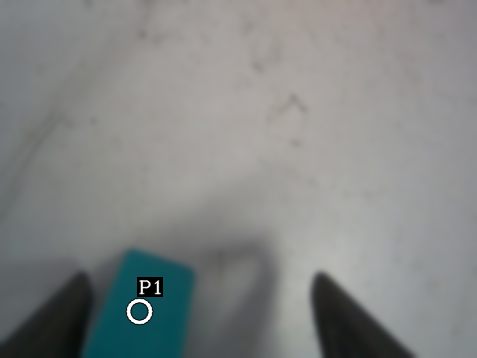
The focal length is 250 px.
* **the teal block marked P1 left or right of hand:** left
